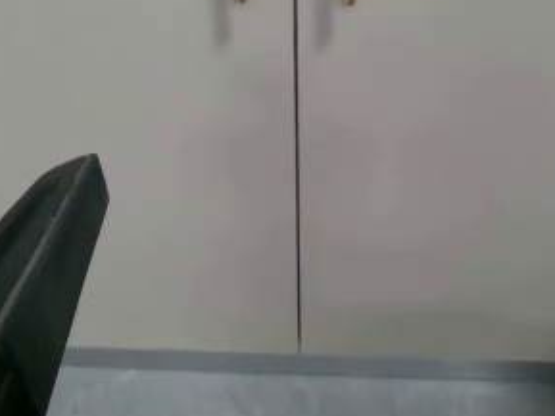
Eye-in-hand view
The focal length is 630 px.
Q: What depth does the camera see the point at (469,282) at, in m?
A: 0.696
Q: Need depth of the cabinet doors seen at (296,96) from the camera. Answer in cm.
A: 55.3
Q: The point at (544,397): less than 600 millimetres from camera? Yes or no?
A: no
